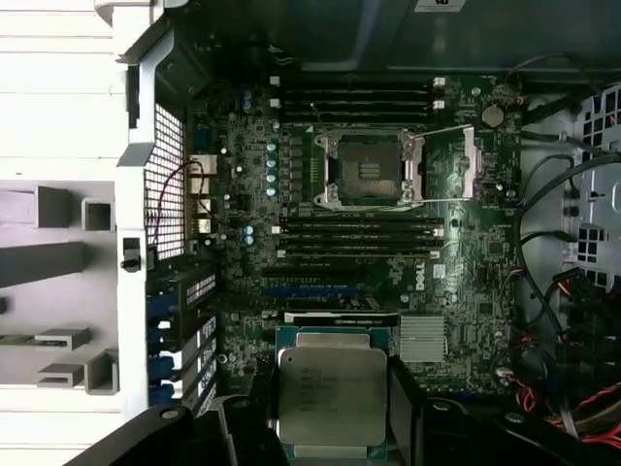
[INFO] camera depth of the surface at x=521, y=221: 15 inches
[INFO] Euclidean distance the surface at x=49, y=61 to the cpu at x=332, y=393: 17 inches
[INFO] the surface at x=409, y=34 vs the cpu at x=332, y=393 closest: The cpu at x=332, y=393
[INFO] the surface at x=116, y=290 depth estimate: 15 inches
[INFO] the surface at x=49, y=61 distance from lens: 15 inches
